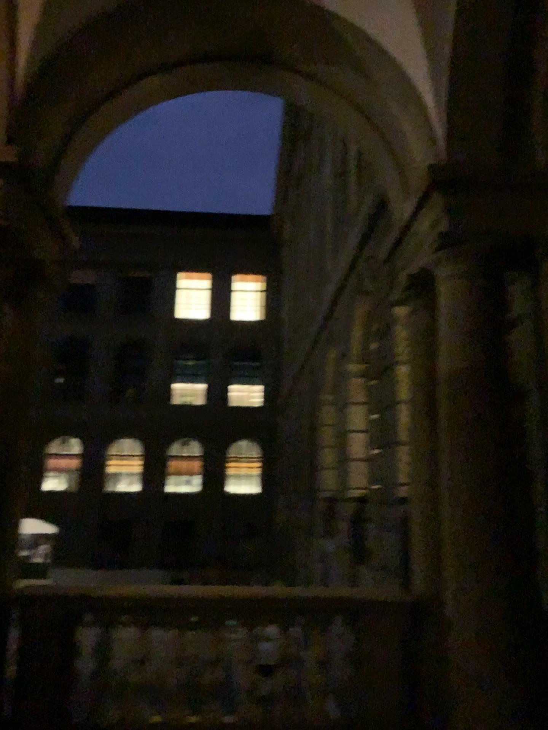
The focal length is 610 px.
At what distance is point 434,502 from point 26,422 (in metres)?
2.75

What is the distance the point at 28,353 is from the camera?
423cm

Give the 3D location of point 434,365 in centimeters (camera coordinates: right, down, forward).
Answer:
(96, 5, 363)

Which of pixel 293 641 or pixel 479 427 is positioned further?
pixel 293 641

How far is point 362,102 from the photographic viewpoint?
14.7ft

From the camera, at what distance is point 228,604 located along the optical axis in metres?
3.81

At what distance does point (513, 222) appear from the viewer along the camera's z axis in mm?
3748

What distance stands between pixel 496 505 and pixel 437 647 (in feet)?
3.54

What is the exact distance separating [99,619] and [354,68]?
4.00 metres

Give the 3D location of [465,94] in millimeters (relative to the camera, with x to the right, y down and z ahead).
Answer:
(1183, -1620, 3760)

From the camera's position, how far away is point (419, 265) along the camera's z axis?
3943 mm

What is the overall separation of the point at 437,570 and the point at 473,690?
0.76m

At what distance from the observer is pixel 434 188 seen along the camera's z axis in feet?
12.6

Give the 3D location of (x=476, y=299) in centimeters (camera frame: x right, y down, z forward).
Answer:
(122, -35, 365)

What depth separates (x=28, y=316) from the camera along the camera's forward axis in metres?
4.22

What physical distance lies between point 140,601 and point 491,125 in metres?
3.67

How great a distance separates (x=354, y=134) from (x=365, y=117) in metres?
0.30

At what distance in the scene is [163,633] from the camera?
3.82 metres

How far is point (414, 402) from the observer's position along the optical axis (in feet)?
13.8
